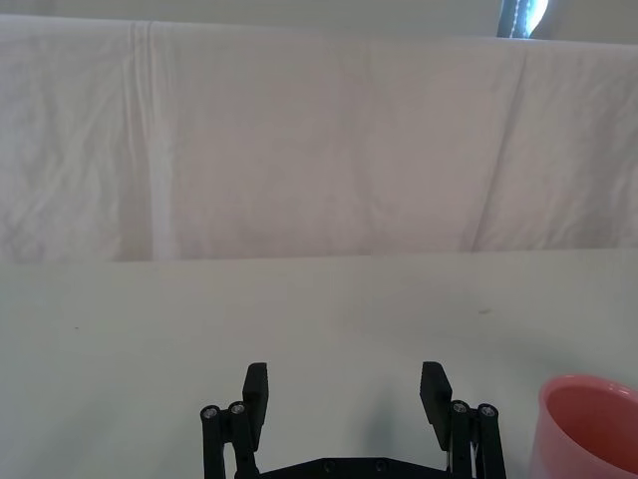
When you look at this picture and think about how far things are from the camera, which would you say is nearer, the spot at (231, 170) or the spot at (420, 328)?
=> spot at (420, 328)
Is the spot at (362, 397) further away from the camera than the spot at (593, 45)? Reply YES or NO.
=> NO.
Need the closer of the spot at (395, 302) and the spot at (173, 232) to the camera.
=> spot at (395, 302)
For this image, determine the depth of the spot at (176, 147). Report lengths in millimetres. Digits only.
=> 536
